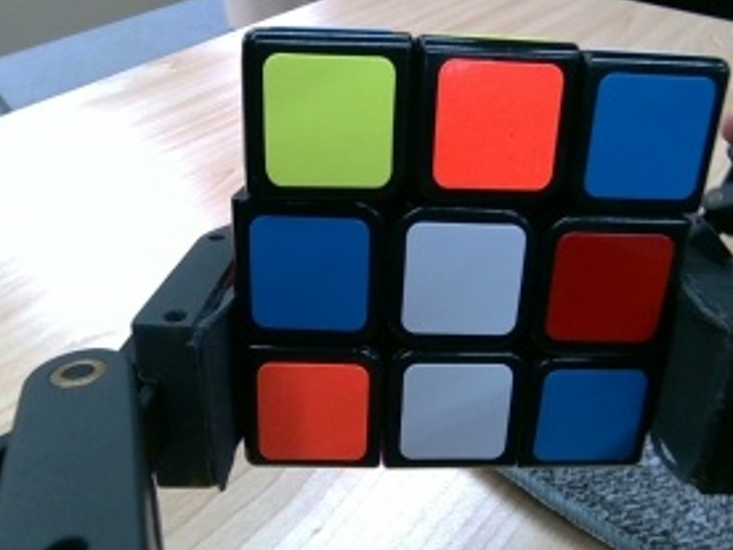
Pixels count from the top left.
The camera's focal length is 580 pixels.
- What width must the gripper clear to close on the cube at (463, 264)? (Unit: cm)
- 6.2 cm
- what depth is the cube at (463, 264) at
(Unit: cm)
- 8.0 cm
